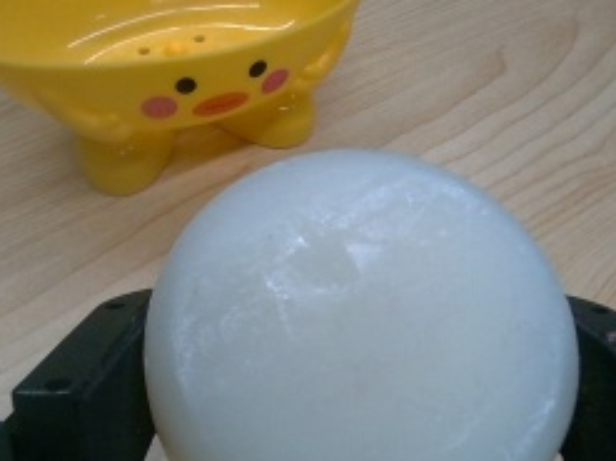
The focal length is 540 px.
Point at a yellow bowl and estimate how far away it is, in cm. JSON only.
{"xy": [140, 66], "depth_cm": 13.8}
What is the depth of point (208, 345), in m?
0.066
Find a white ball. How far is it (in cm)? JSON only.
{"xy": [362, 345], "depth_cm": 6.6}
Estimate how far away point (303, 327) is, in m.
0.066
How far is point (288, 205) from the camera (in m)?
0.071
